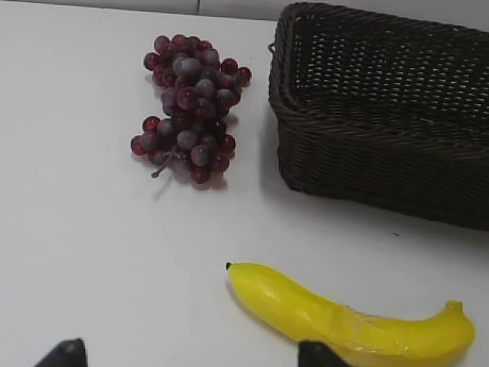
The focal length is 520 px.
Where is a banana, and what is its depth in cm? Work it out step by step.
Location: (351, 324)
Opposite edges: (239, 303), (468, 346)
Apparent size = √((468 - 239)² + (346 - 303)²) = 233 px
Real size ≈ 15.8 cm
Depth = focal length · real size / apparent size = 520 · 15.8 / 233 = 35.3 cm
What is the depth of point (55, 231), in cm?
41.4
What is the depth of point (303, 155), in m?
0.429
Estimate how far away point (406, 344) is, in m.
0.348
